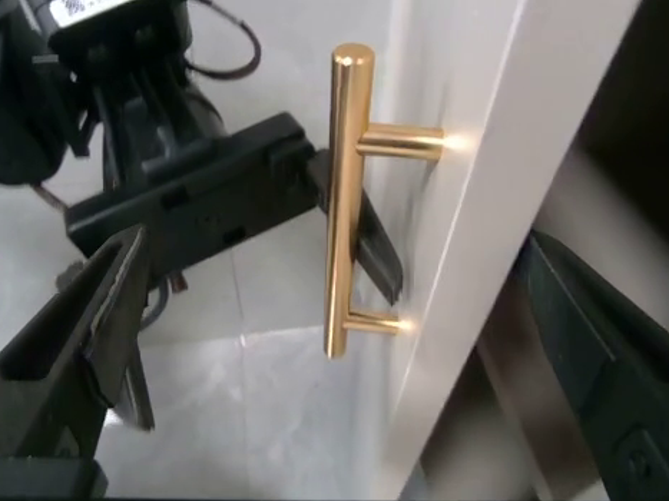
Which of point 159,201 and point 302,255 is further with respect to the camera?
point 302,255

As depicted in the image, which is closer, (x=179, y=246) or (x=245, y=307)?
(x=179, y=246)

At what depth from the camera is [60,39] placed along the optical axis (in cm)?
16.3

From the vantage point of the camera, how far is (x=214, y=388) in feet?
2.680

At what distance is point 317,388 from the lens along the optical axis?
0.822 metres

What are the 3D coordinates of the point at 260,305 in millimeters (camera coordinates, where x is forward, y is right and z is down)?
(805, -131, 98)

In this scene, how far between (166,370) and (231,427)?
0.564ft

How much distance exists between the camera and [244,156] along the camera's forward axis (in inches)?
8.15

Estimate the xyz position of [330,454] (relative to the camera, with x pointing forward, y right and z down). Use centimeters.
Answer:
(74.7, -0.7, 33.2)

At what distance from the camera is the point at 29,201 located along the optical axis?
1.951ft

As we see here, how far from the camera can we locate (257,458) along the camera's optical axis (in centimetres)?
73.8

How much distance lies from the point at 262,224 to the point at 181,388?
0.682 metres

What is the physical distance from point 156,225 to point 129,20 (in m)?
0.085

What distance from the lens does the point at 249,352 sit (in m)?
0.865

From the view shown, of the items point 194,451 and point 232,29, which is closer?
point 232,29

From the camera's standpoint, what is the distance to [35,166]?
0.869ft

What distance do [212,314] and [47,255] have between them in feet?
0.917
